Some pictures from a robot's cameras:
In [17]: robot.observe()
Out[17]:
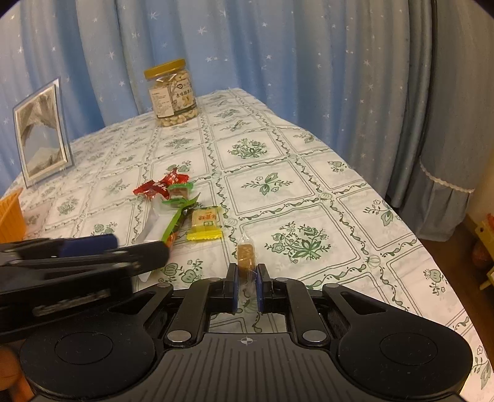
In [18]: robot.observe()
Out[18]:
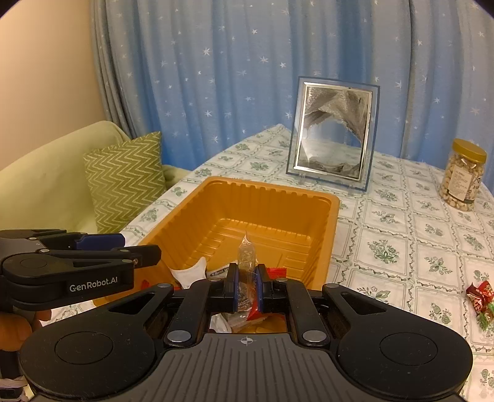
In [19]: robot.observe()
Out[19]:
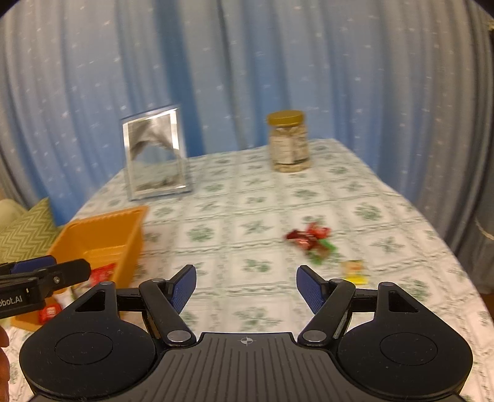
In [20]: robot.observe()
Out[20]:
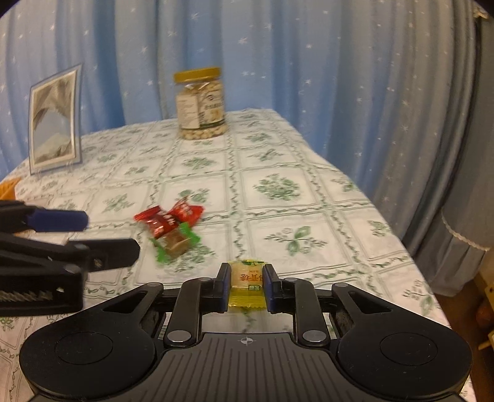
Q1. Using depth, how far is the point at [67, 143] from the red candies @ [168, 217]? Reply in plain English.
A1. The estimated distance from the red candies @ [168, 217] to the point at [67, 143] is 34.3 cm.

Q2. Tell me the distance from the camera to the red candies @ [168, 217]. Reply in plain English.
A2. The red candies @ [168, 217] sit 22.0 cm from the camera.

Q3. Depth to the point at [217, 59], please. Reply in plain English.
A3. Relative to the camera, the point at [217, 59] sits at a depth of 58.6 cm.

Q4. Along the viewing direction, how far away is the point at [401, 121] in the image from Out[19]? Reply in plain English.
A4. Along the camera's viewing axis, the point at [401, 121] in the image from Out[19] is 67.7 cm out.

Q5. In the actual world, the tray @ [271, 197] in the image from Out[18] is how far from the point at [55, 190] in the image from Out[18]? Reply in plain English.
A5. A straight line from the tray @ [271, 197] in the image from Out[18] to the point at [55, 190] in the image from Out[18] would be 103.6 cm long.

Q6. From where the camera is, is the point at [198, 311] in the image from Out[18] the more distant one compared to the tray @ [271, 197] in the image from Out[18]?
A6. no

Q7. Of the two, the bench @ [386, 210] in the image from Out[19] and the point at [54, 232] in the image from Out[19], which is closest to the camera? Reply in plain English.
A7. Comparing the bench @ [386, 210] in the image from Out[19] with the point at [54, 232] in the image from Out[19], the nearer to the camera is the bench @ [386, 210] in the image from Out[19].

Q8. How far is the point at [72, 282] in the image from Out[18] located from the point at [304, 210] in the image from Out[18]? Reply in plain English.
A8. From the point at [72, 282] in the image from Out[18] to the point at [304, 210] in the image from Out[18] it is 30.0 cm.

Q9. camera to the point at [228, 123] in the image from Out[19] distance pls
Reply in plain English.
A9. The camera sees the point at [228, 123] in the image from Out[19] at a depth of 73.3 cm.

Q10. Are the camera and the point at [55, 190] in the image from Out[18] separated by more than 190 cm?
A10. no

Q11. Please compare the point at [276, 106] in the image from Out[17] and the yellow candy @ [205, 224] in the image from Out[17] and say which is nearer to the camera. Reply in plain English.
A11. When the point at [276, 106] in the image from Out[17] and the yellow candy @ [205, 224] in the image from Out[17] are compared by distance to the camera, the closer is the yellow candy @ [205, 224] in the image from Out[17].

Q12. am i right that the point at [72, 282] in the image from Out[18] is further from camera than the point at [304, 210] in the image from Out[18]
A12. no

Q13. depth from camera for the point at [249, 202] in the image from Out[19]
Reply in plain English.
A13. In camera coordinates, the point at [249, 202] in the image from Out[19] has a depth of 46.4 cm.

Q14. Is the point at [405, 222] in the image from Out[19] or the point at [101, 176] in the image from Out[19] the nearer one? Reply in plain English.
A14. In the comparison between the point at [405, 222] in the image from Out[19] and the point at [101, 176] in the image from Out[19], the closer to the camera is the point at [405, 222] in the image from Out[19].

